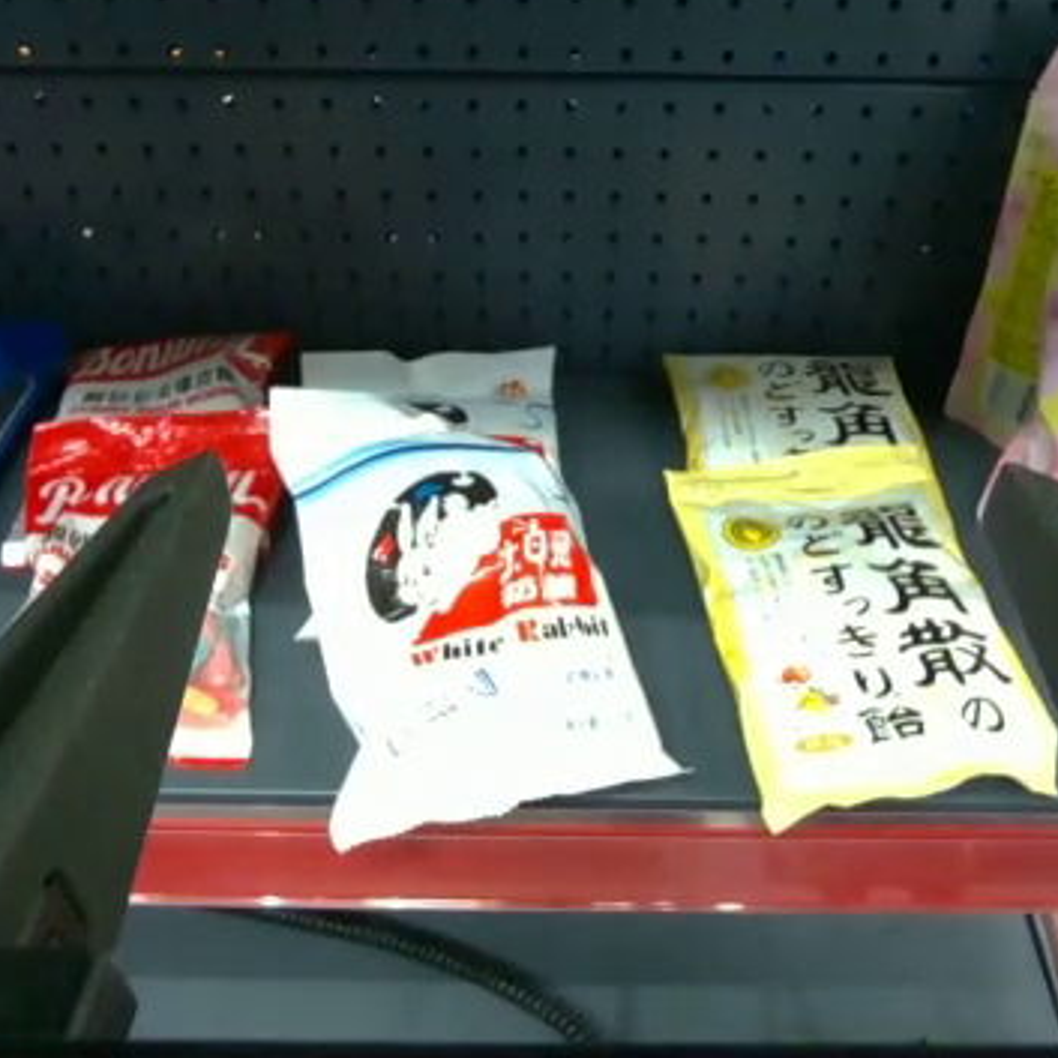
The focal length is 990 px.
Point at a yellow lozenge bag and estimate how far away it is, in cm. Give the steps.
Location: (858, 627)
Endpoints: (726, 672), (985, 596)
Size in pixels = sqrt((985 - 726)^2 + (672 - 596)^2) = 270 px
Real size: about 10.7 cm
Distance from the camera = focal length * real size / size in pixels = 990 * 10.7 / 270 = 39.2 cm
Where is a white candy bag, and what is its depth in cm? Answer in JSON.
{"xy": [469, 579], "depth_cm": 35.6}
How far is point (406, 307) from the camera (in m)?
0.488
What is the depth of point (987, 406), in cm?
46.3
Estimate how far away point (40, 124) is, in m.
0.430
